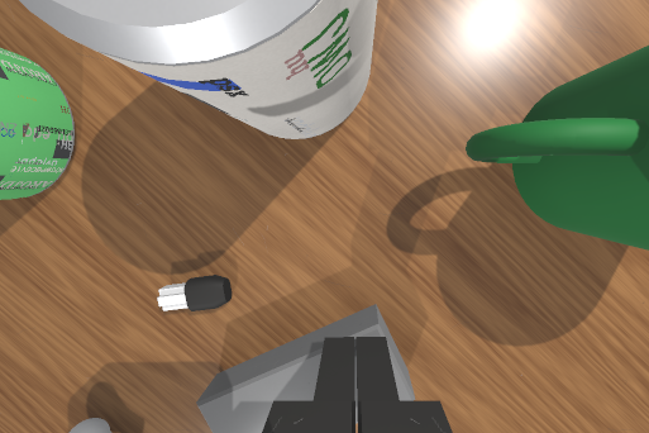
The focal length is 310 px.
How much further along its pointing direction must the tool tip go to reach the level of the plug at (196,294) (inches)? 0.7in.
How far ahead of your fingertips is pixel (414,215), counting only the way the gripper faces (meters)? 0.027m.
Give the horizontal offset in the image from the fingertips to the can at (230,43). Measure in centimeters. Left: 2.1cm.
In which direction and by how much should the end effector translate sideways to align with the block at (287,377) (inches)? Left: 1.2in.
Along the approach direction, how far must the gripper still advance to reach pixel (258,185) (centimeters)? 2.8cm.
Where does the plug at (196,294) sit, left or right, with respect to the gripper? Left.
